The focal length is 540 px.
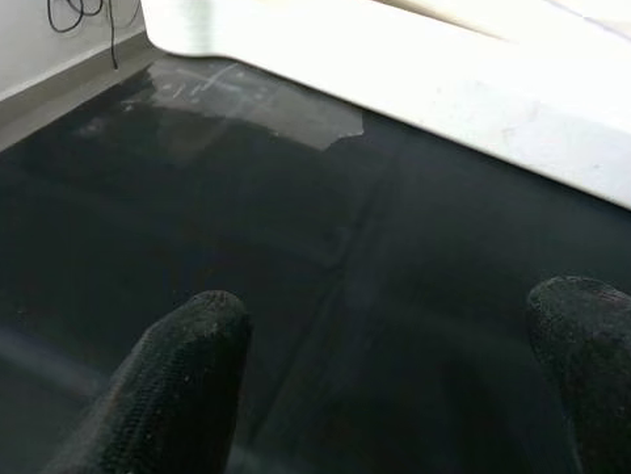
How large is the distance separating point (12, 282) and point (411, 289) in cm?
15.0

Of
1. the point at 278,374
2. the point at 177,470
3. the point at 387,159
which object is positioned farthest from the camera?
the point at 387,159

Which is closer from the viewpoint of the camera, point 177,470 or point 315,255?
point 177,470

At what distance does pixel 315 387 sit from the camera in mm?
180

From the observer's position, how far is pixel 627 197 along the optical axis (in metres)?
0.252

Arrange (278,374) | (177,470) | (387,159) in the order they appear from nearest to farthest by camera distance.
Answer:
(177,470) → (278,374) → (387,159)

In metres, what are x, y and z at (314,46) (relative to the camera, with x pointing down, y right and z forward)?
(-0.105, 0.000, 0.299)

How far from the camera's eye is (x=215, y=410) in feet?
0.264

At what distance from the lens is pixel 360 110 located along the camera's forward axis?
0.315 meters

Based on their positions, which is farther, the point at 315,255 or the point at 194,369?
the point at 315,255

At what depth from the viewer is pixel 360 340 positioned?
197 millimetres

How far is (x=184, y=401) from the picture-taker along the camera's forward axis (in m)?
0.072

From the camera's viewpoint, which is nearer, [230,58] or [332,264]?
[332,264]

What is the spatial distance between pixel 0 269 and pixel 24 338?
3.5 centimetres

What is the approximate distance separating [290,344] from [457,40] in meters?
0.180

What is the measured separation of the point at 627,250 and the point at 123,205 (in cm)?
23.4

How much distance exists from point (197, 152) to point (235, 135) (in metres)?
0.025

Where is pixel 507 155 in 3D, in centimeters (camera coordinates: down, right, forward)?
(-4.3, 10.1, 27.6)

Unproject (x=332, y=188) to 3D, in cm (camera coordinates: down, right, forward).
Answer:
(-2.4, 0.9, 26.3)

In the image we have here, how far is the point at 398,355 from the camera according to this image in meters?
0.193

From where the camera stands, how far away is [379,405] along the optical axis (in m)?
0.176

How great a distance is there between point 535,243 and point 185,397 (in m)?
0.210

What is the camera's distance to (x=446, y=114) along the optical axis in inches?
11.11
